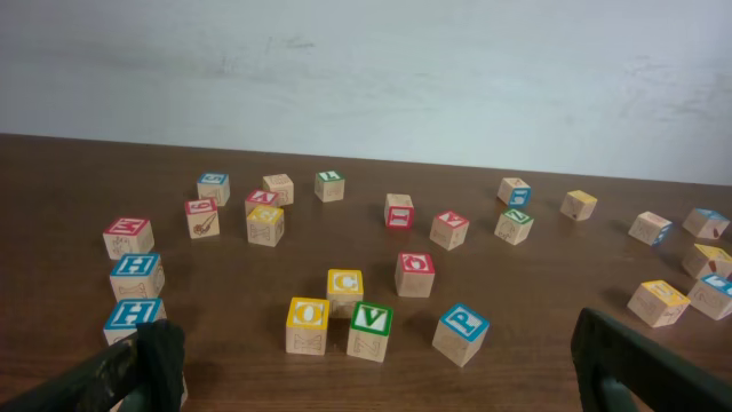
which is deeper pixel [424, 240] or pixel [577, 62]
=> Pixel [577, 62]
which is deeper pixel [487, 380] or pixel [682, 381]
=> Pixel [487, 380]
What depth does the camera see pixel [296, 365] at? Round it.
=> 28 cm
